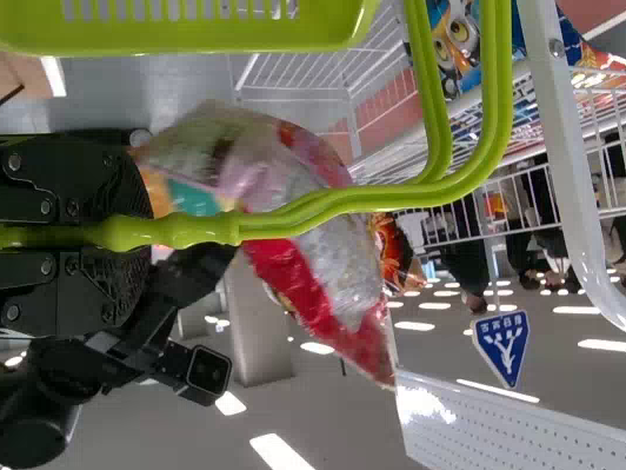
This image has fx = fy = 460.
Please tell me the depth of the green handle at pixel (333, 203) as seen from the camera. No need to be exact. approximately 16 centimetres
How far is the point at (410, 192) located from the point at (199, 20)? No need to be exact. approximately 22 centimetres
depth check: the point at (410, 192) vs the point at (211, 92), which is farther the point at (211, 92)
Depth comparison between the point at (199, 20) and the point at (284, 222): which is farther? the point at (199, 20)
Please report the distance between the lens and the point at (122, 30). No need to be exact. approximately 30 centimetres
How much distance separates the camera from the point at (53, 19)? No need to be exact. approximately 28 centimetres
Find the distance between the point at (13, 20) and the camera. No need to be exact. approximately 27 centimetres
What's the distance between the green handle at pixel (333, 203) and the point at (13, 20)? No need to be exact. approximately 24 centimetres
